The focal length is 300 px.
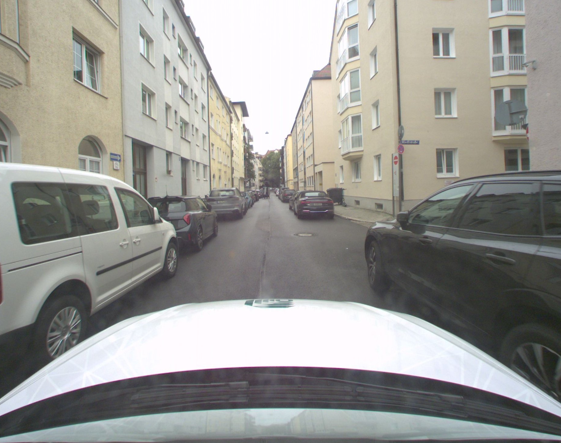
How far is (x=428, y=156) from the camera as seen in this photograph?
542 inches

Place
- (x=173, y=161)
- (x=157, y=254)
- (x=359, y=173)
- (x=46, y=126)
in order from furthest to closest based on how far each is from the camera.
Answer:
1. (x=359, y=173)
2. (x=173, y=161)
3. (x=46, y=126)
4. (x=157, y=254)

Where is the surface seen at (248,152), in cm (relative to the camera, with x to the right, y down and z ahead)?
(-809, -1683, 7149)

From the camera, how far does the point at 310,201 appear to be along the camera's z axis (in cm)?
1439

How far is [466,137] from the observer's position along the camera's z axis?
13.9 m

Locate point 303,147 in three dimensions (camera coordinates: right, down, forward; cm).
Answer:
(365, -1188, 4710)

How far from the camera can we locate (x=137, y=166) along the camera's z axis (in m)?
13.7

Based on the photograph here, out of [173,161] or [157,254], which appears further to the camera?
[173,161]

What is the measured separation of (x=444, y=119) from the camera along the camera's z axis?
13.7 meters

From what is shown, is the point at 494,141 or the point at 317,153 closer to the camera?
the point at 494,141

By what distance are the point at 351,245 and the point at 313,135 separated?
29.7 m

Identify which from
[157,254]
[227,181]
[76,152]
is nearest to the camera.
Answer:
[157,254]

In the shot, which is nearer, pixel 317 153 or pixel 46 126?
pixel 46 126

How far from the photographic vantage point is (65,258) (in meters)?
2.64

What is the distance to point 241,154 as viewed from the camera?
59.0 metres

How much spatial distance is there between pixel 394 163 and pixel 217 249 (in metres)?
9.52

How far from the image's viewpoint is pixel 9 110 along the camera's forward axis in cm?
621

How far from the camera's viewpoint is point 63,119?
316 inches

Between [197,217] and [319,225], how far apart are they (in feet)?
19.3

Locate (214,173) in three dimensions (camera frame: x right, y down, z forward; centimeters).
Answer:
(-724, -516, 3161)

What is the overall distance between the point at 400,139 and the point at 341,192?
1059cm

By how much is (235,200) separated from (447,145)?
1057 cm

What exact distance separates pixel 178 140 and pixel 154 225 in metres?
15.4
